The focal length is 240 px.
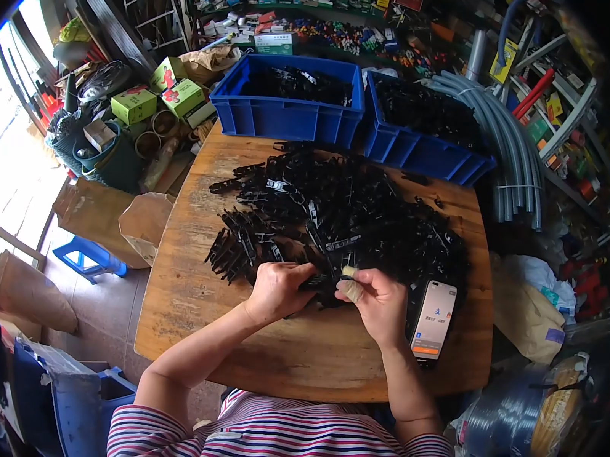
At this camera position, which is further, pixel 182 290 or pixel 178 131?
pixel 178 131

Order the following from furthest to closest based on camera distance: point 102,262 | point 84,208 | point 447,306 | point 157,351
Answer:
point 102,262
point 84,208
point 447,306
point 157,351

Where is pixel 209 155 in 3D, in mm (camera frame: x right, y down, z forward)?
(-227, -176, 509)

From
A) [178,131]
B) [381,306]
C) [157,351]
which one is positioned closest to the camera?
[381,306]

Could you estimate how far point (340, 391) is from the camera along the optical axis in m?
0.317

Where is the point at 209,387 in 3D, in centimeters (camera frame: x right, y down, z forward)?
(-45.4, 76.8, 87.1)

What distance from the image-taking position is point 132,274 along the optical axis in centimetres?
110.0

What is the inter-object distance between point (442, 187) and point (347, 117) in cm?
30.2

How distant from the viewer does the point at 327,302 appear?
14.93 inches

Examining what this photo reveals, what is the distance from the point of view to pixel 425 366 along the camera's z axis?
32.8 cm

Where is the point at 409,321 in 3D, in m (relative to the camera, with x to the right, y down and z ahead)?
(0.184, 0.160, 0.356)

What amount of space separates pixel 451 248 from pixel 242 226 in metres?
0.416

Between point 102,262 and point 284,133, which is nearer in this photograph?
point 284,133

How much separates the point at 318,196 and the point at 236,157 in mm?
223

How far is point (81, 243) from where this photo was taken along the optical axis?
2.571 feet

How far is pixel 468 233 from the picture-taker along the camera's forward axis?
0.472 m

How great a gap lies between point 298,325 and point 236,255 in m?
0.162

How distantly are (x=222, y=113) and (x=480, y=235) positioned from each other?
2.285ft

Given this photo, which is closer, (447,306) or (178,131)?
(447,306)

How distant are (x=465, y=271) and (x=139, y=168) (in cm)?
139.2

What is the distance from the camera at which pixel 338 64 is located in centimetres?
53.1

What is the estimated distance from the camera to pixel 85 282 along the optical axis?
984mm

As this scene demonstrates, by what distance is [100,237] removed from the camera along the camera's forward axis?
2.294 feet
